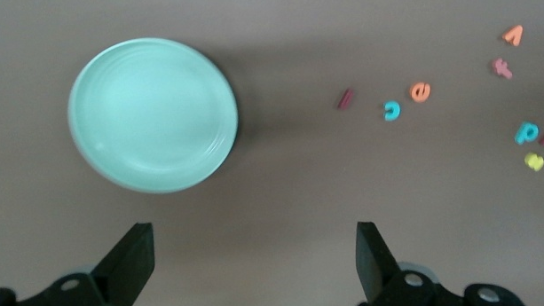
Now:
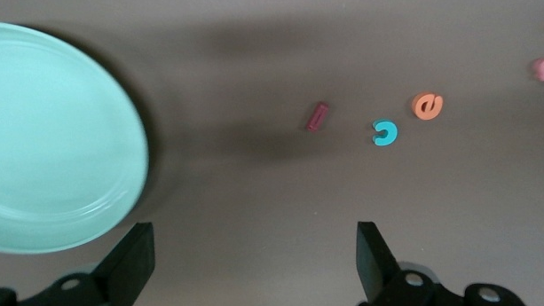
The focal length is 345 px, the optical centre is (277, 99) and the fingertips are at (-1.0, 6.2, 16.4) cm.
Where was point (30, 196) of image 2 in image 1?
[155, 154]
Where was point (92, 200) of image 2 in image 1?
[194, 157]
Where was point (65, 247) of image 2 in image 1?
[178, 188]
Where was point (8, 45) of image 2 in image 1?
[154, 53]
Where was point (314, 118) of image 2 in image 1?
[344, 100]
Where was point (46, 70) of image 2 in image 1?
[179, 69]
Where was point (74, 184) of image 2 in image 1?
[183, 146]
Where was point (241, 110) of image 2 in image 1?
[296, 95]
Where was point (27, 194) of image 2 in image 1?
[154, 152]
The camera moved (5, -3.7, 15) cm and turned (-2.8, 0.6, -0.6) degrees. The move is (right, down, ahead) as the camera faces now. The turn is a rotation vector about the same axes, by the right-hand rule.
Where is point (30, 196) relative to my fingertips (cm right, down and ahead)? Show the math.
Same point in image 1: (155, 154)
Lens distortion: small
Without the rotation = (155, 154) rotated by (2.8, -0.6, 0.6) degrees = (151, 136)
Parallax in x = 151 − 30 = 121 px
Pixels from centre = 151 − 277 = -126 px
Depth = (focal length × move right − pixels from centre × move ahead) / parallax = (345 × 5 − (-126) × 15) / 121 = (1725 − (-1890)) / 121 = 3615 / 121 = 29.9 cm
Right of the camera ≈ -21.7 cm
Down from the camera ≈ 8.5 cm
Offset = (right, down, depth) − fingertips = (-21.7, 8.5, 29.9) − (-1.0, 6.2, 16.4) = (-20.7, 2.3, 13.5) cm
Is that point where the fingertips would close? no
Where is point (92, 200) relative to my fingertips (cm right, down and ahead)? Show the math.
Same point in image 1: (194, 157)
Lens distortion: small
Without the rotation = (194, 157) rotated by (2.8, -0.6, 0.6) degrees = (190, 139)
Parallax in x = 190 − 92 = 98 px
Pixels from centre = 190 − 277 = -87 px
Depth = (focal length × move right − pixels from centre × move ahead) / parallax = (345 × 5 − (-87) × 15) / 98 = (1725 − (-1305)) / 98 = 3030 / 98 = 30.9 cm
Right of the camera ≈ -16.8 cm
Down from the camera ≈ 9.1 cm
Offset = (right, down, depth) − fingertips = (-16.8, 9.1, 30.9) − (-1.0, 6.2, 16.4) = (-15.8, 2.9, 14.5) cm
Is that point where the fingertips would close? no
